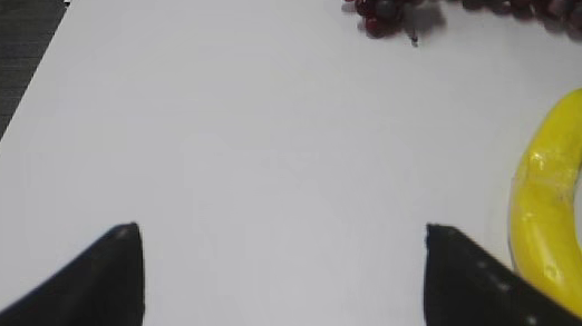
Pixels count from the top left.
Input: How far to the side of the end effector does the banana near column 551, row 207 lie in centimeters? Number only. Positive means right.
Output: +15.7
